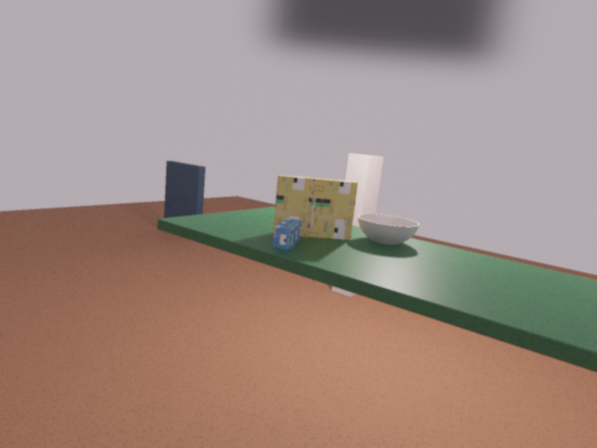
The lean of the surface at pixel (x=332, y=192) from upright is 0°.
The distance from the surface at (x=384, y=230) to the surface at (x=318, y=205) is 183 mm.
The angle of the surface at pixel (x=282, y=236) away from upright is 0°.
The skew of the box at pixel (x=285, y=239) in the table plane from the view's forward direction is 10°.
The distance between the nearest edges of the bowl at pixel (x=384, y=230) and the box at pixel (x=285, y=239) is 167 mm.
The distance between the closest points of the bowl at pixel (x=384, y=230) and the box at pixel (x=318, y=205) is 18 mm.
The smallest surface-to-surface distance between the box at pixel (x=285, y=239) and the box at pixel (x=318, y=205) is 8 mm.
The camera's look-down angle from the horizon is 11°.
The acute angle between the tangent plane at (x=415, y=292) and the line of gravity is 89°.
